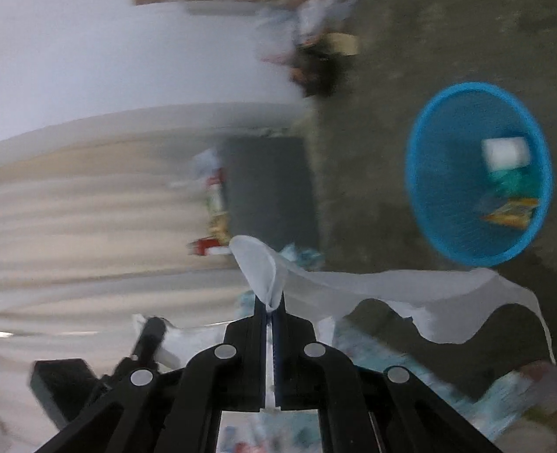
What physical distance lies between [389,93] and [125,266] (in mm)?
1429

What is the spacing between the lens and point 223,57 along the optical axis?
3.406 feet

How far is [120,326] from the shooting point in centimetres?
114.9

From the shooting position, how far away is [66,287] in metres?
1.050

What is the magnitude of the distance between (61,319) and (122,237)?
60.1cm

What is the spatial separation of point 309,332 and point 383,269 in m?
0.797

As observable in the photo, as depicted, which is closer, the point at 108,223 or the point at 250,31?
the point at 250,31

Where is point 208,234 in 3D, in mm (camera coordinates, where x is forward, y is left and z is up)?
(1421, 377, -42)

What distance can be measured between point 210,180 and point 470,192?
110.2 centimetres

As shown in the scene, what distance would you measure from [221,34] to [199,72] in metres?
0.258

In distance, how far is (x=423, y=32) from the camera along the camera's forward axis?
0.479 m

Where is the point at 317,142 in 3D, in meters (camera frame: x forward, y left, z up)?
(1.154, -0.175, 0.372)

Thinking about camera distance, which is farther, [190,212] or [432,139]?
[190,212]

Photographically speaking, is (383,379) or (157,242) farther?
(157,242)

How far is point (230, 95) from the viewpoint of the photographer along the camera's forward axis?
1052 millimetres

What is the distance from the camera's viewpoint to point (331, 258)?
45.16 inches

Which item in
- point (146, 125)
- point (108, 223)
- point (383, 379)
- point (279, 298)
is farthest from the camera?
point (108, 223)

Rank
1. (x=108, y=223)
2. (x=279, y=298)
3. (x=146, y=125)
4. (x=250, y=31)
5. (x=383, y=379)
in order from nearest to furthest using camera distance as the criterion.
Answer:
(x=383, y=379)
(x=279, y=298)
(x=250, y=31)
(x=146, y=125)
(x=108, y=223)

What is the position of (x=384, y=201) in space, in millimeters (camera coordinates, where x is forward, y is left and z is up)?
(779, -326, 79)

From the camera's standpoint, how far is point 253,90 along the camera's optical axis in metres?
1.082

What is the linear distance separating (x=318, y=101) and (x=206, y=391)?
1.193 meters

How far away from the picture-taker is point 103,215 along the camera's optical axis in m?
1.238

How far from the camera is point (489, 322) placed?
0.432 m
